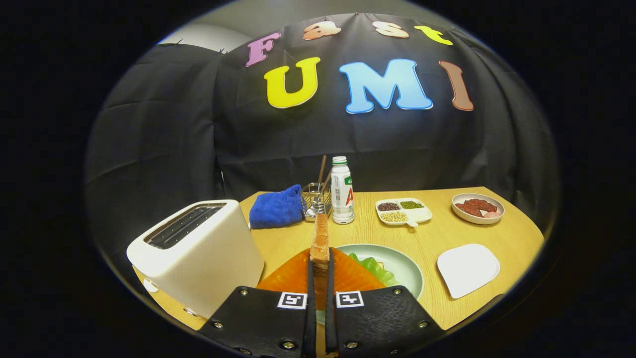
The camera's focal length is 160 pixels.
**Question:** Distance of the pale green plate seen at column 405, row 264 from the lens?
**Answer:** 241 mm or so.

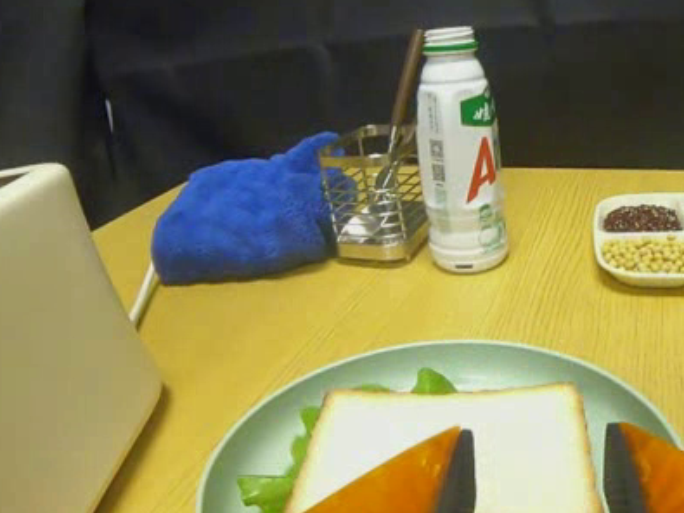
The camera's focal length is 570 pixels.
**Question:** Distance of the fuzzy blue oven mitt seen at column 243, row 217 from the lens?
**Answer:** 514 mm or so.

